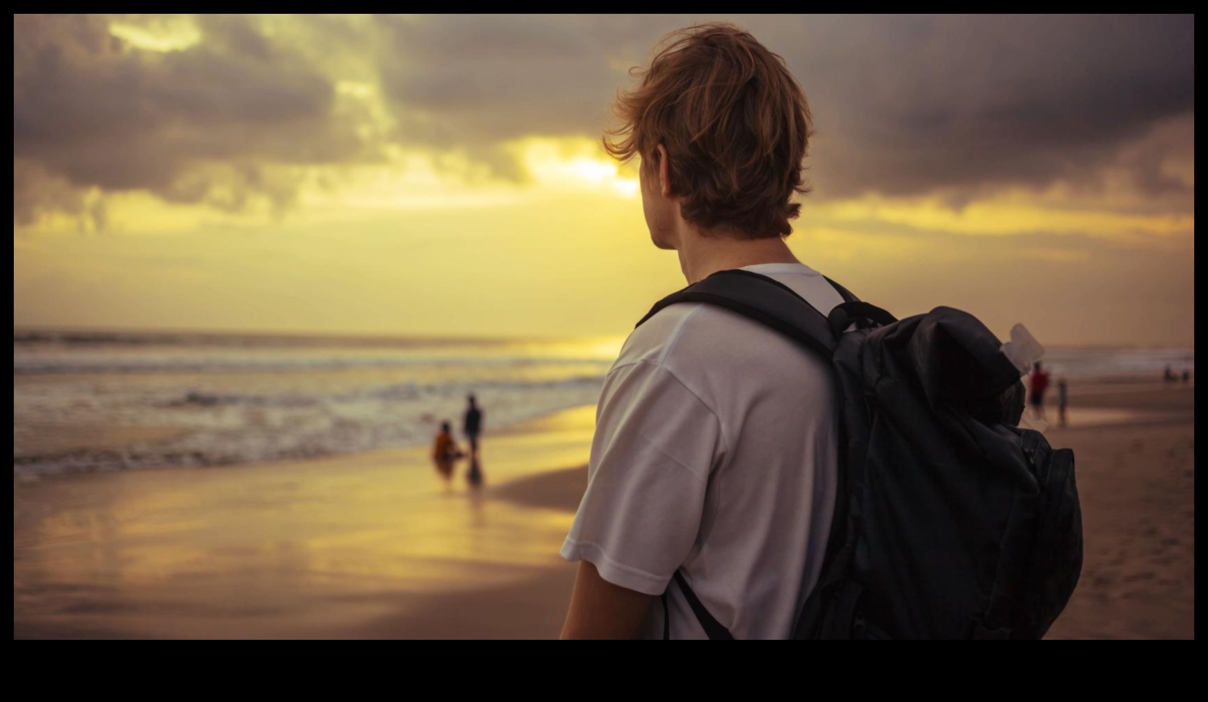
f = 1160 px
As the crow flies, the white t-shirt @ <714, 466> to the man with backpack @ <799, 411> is 0.107 metres.
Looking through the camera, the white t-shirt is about 1.210 metres away.
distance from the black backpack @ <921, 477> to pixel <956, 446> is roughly 0.048 metres
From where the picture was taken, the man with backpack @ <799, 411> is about 1.217 metres away.
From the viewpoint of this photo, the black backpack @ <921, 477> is 1.199 metres away.
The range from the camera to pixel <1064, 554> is 1.203 metres.
